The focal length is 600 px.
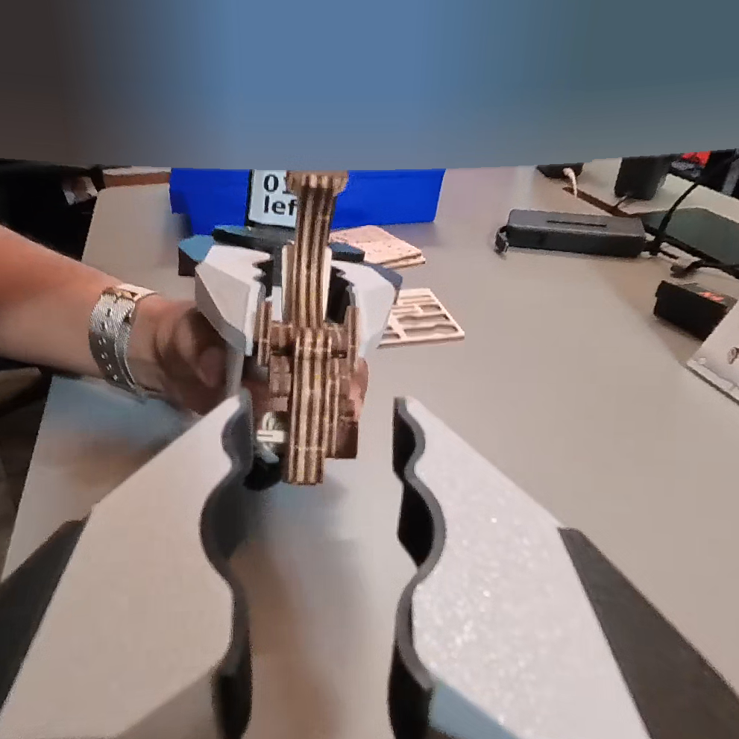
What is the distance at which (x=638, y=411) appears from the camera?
1.280 ft

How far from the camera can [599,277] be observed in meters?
0.578

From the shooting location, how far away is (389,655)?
0.229 m

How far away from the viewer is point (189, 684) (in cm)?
6.3

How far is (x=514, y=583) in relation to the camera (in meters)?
0.080

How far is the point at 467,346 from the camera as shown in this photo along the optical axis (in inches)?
18.05

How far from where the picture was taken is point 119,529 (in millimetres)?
86

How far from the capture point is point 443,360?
0.441m

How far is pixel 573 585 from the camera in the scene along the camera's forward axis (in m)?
0.081
